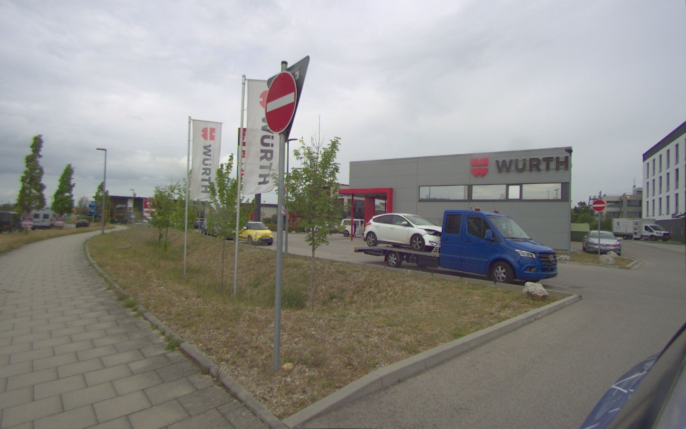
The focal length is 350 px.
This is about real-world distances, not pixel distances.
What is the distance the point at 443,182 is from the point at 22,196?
30518 millimetres

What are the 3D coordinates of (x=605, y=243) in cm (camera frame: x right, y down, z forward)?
(1690, 204, 2243)

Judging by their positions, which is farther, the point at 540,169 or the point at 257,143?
the point at 540,169

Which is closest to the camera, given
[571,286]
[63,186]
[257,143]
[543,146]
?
[571,286]

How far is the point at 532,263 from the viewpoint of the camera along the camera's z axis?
32.9 feet

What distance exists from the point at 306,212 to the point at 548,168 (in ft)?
66.0

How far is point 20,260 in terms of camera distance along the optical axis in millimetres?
11546

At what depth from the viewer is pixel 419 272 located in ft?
40.9

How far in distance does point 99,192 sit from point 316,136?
56.9 metres

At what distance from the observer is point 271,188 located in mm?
12210

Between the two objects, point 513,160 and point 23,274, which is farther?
point 513,160

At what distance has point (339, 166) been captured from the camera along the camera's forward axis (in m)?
9.97

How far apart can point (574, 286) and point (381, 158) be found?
2052 cm

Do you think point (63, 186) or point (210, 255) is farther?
point (63, 186)

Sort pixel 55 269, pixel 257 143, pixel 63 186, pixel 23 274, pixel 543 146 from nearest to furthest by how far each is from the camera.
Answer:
pixel 23 274 → pixel 55 269 → pixel 257 143 → pixel 543 146 → pixel 63 186

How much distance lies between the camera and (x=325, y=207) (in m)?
10.2

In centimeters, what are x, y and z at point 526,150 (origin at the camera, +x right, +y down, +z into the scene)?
(1281, -392, 2411)

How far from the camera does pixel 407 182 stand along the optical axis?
1122 inches

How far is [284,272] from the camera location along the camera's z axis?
1574 cm

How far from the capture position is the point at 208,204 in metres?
15.5

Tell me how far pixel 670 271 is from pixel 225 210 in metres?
18.1

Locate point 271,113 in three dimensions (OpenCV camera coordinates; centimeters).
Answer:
(-68, -94, 360)

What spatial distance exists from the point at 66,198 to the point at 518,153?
41.9m
